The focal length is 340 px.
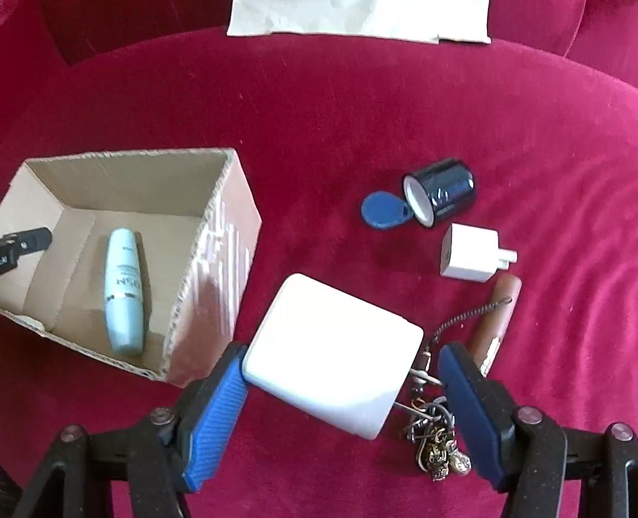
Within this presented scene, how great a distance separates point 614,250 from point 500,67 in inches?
8.72

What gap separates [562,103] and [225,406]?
0.38 metres

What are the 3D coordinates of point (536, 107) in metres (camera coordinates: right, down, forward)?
(0.205, -0.147, 0.255)

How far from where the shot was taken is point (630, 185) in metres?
0.21

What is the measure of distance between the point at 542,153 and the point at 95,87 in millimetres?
514

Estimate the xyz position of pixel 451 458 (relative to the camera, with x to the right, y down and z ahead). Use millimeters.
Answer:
(70, 110, 153)

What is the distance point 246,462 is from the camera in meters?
0.17

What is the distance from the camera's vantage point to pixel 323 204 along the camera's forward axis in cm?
23.0

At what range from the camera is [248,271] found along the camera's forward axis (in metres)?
0.21

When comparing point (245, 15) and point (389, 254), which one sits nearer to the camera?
point (389, 254)

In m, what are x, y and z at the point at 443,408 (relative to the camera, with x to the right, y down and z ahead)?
(0.066, 0.082, 0.164)

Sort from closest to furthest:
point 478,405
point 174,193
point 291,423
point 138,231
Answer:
point 478,405
point 291,423
point 174,193
point 138,231

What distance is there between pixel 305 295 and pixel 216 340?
3.20 inches

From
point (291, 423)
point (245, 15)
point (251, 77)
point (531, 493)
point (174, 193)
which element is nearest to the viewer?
point (531, 493)

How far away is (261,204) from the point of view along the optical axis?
23.5 centimetres

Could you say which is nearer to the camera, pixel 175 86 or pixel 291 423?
pixel 291 423

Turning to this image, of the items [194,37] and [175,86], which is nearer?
[175,86]

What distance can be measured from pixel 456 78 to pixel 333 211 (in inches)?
7.56

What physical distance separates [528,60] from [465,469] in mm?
410

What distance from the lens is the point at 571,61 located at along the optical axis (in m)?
0.30

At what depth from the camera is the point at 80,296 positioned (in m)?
0.21

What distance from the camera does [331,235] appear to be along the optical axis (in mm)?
221

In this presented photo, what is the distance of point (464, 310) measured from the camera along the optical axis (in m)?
0.19
